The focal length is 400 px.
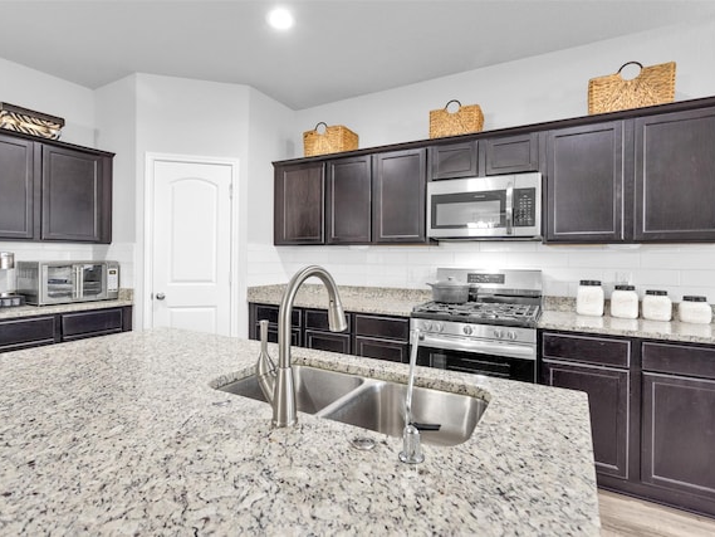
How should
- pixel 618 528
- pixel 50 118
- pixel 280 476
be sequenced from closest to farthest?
pixel 280 476 < pixel 618 528 < pixel 50 118

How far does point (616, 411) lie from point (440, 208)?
1714 mm

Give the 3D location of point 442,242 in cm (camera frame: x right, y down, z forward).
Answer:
(72, -22, 338)

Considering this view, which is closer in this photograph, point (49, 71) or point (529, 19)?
point (529, 19)

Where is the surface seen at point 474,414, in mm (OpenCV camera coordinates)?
(348, 434, 1188)

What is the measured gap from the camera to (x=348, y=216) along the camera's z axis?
3508 millimetres

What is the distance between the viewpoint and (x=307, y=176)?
146 inches

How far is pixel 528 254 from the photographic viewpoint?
10.1 feet

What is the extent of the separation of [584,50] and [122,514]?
12.1 feet

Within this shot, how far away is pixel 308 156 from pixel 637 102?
250 cm

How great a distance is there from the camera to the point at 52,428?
2.95 ft

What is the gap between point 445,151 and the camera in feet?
10.1

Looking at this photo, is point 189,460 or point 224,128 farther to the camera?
point 224,128

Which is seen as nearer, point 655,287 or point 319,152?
point 655,287

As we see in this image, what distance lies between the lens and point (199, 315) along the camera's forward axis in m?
3.58

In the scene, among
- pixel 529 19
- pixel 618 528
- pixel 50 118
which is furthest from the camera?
pixel 50 118

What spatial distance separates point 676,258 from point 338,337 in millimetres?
2389

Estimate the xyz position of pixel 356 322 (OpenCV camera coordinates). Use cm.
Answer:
(-1, 41, 306)

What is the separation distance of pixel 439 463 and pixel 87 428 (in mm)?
776

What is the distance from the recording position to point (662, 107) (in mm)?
2366

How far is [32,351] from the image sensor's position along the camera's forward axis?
62.0 inches

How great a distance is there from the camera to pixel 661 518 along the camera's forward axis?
6.71ft

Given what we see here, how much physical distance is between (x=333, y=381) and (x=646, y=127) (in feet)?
8.01
